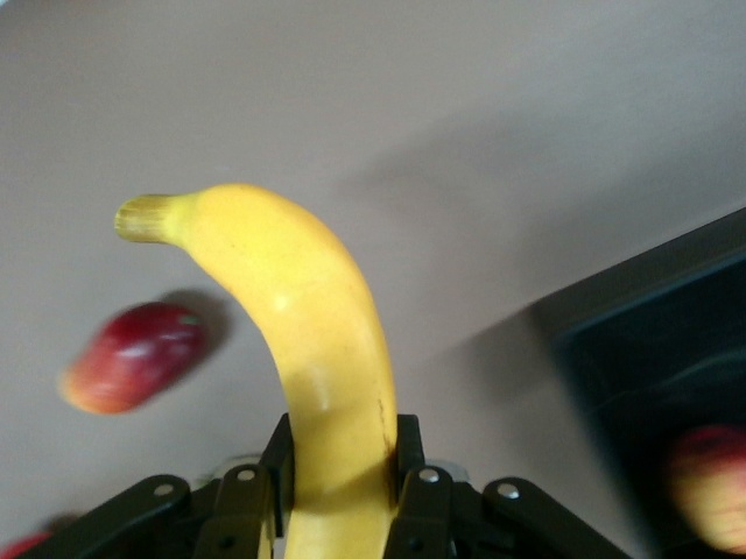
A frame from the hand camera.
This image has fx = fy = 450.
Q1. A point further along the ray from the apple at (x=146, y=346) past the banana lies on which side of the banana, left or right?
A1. right

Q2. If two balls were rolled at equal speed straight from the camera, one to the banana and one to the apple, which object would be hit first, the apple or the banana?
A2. the banana

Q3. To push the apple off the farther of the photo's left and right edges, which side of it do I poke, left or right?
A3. left

